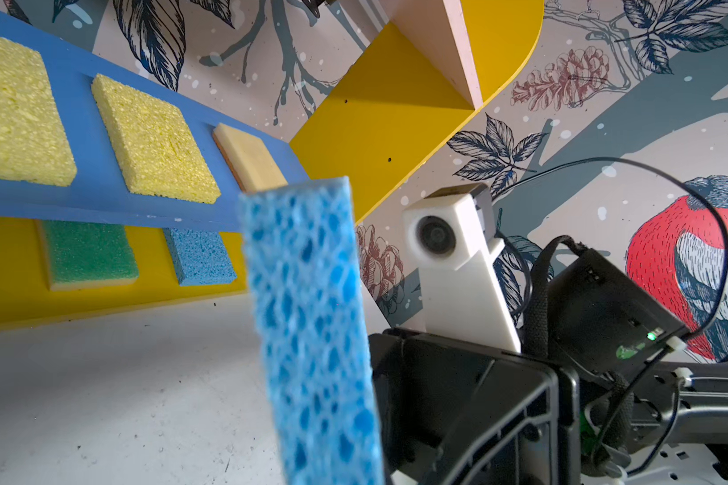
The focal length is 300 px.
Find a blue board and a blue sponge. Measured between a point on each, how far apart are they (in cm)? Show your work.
Blue board: pixel (99, 200), depth ≈ 21.0 cm
Blue sponge: pixel (197, 250), depth ≈ 40.5 cm
Gap across the image ≈ 4.9 cm
Depth gap = 40.5 − 21.0 = 19.5 cm
Total distance = √(gap across the image² + depth gap²) = √(4.9² + 19.5²) = 20.1 cm
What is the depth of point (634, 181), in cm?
56.7
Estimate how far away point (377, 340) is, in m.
0.172
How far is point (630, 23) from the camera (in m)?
0.573
